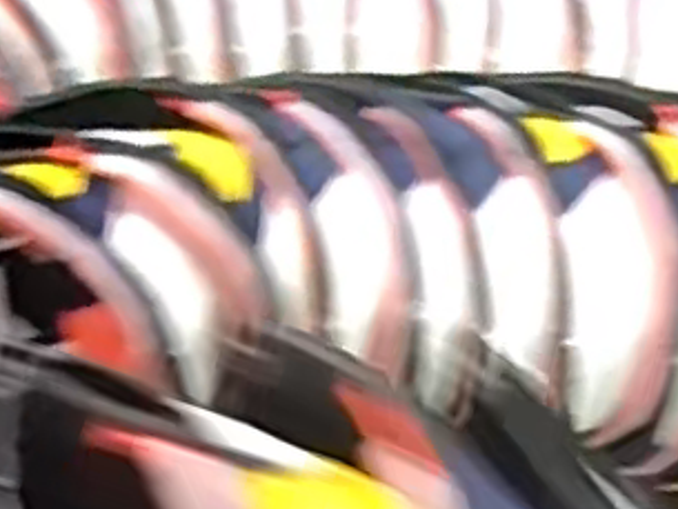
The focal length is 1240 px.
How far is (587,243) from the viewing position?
443 millimetres

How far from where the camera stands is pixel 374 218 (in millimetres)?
461

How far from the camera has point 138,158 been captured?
449mm

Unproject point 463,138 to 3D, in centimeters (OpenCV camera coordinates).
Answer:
(4.8, -4.4, 46.8)

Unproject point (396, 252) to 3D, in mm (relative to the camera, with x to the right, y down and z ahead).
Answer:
(22, -1, 457)

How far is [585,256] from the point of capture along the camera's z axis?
44.3 centimetres

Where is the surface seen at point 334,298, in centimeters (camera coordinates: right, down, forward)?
(-0.1, 1.6, 45.9)

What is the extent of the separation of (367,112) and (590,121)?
0.281ft

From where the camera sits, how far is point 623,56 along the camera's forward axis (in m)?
0.548

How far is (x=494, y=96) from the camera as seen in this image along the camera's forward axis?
48.0cm

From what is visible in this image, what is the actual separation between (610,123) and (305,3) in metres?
0.183

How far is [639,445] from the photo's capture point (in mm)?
473

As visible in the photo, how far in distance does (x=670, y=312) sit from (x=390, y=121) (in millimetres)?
128

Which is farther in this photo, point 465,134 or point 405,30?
point 405,30

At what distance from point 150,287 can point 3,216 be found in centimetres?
5.8

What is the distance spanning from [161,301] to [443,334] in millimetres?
101

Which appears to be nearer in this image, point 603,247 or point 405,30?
point 603,247

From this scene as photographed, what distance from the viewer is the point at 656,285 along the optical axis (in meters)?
0.441

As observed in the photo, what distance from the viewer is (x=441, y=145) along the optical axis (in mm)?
467

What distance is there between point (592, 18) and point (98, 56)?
0.736 feet
